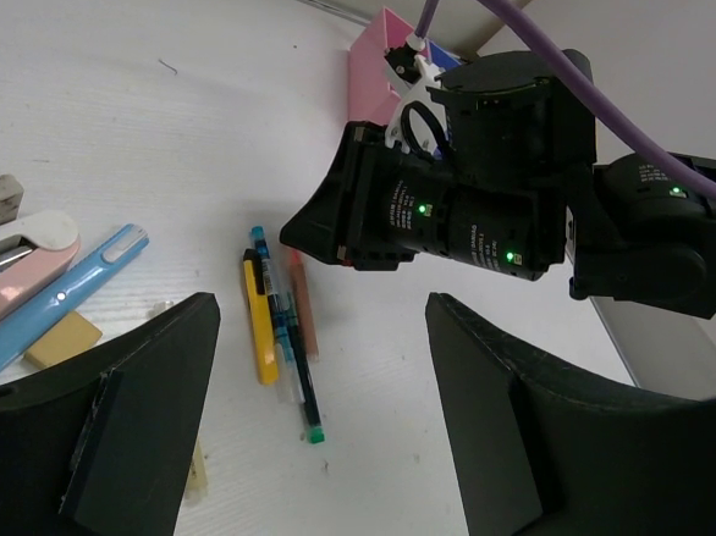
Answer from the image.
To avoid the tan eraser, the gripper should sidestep right.
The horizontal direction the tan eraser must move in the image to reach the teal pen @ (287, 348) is right.
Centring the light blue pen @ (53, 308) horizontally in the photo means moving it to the right.
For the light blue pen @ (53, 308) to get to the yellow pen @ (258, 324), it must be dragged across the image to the right.
